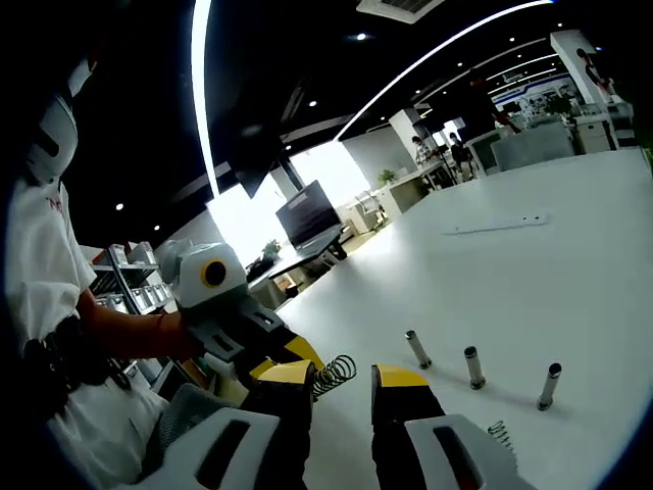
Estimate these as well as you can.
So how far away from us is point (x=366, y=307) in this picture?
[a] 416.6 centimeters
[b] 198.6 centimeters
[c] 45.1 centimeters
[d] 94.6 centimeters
[c]
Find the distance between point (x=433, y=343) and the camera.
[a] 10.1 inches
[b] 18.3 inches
[a]
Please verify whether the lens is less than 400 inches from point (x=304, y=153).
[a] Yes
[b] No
[a]
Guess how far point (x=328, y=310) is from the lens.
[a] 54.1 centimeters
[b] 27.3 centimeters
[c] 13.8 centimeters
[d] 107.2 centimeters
[a]
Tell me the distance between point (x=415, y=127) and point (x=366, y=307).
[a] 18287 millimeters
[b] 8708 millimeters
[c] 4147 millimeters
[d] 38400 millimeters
[c]
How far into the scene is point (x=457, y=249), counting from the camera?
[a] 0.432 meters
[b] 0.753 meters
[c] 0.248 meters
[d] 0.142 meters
[a]
